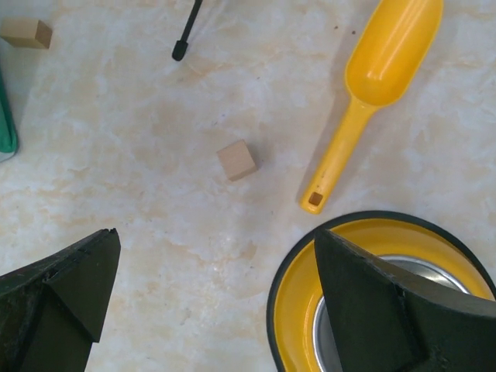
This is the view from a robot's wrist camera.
Determine the left-right offset of the yellow scoop located at 397,39 from the fingertips. Answer in meters.
0.161m to the right.
Moving forward 0.1m along where it's aimed, does the hand stay short of the yellow scoop located at 397,39?
Yes.
